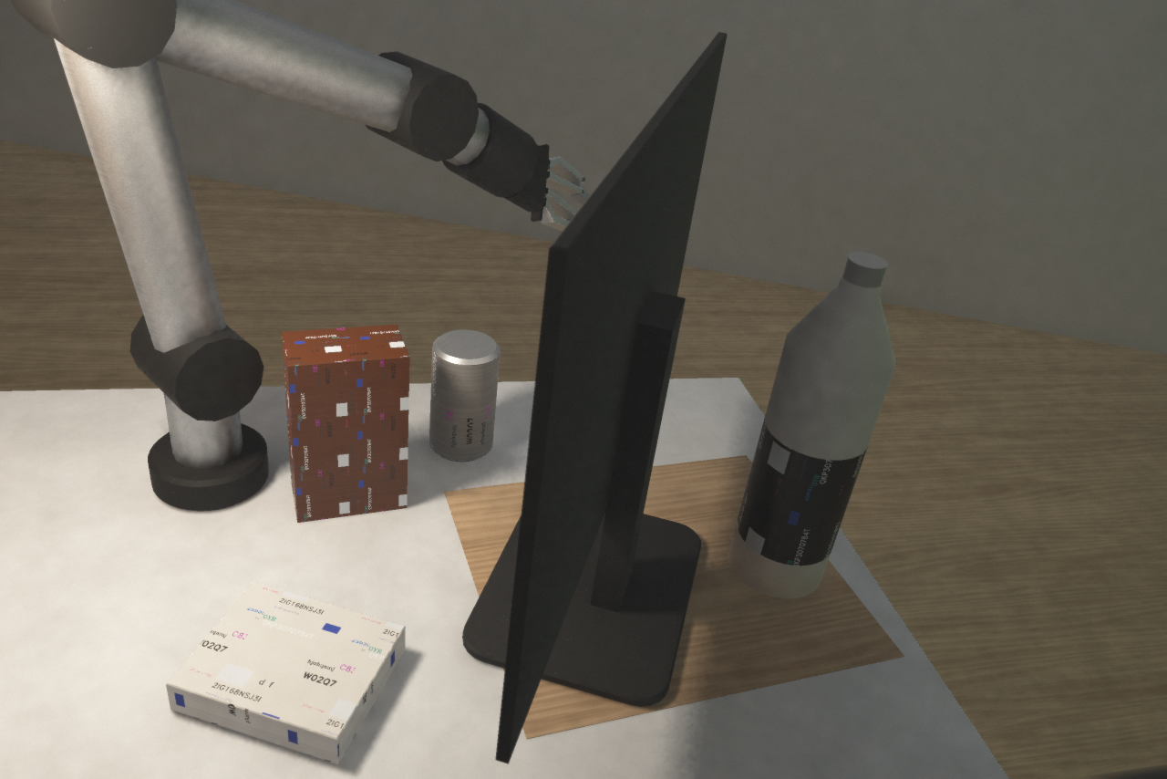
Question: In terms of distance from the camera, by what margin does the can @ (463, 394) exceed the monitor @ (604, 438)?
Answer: 27.7cm.

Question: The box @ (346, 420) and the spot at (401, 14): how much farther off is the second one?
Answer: 235.6cm.

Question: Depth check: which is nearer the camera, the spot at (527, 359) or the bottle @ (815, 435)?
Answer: The bottle @ (815, 435).

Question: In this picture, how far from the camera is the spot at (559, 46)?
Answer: 310.2cm.

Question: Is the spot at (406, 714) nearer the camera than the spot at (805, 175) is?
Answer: Yes.

